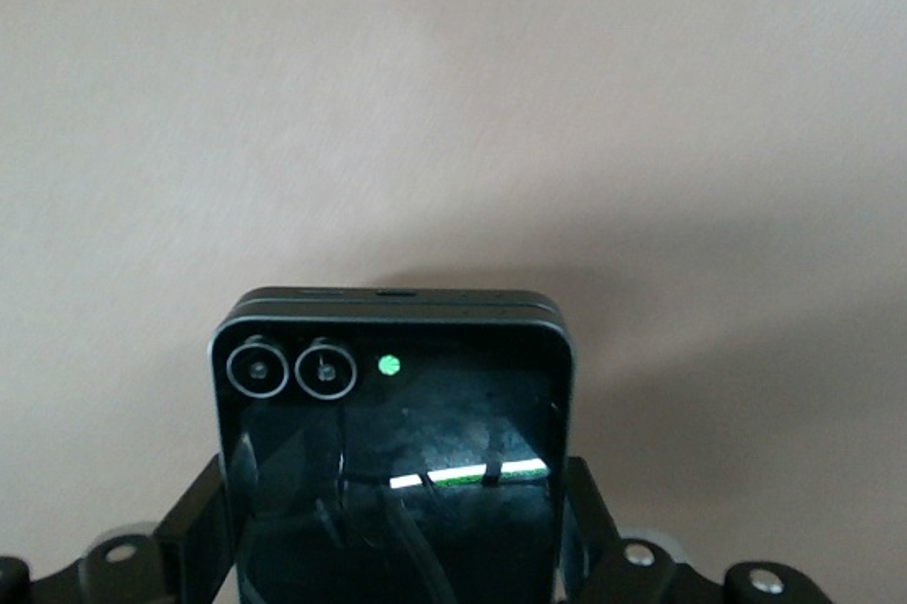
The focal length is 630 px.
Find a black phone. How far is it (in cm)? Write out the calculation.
Location: (395, 420)
Endpoints: (222, 456), (565, 456)
Size in pixels = 565 - 222 = 343 px
Physical size ≈ 7.0 cm
Depth = focal length * physical size / size in pixels = 630 * 7.0 / 343 = 12.9 cm
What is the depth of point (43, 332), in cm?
19.7
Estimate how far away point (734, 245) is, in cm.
19.0
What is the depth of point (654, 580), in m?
0.102
